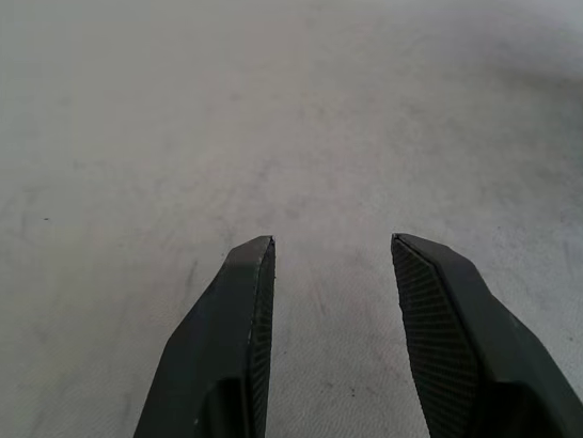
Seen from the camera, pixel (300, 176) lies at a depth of 0.152 meters.
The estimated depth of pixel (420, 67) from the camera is 0.200 meters.
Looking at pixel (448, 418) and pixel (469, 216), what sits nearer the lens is pixel (448, 418).
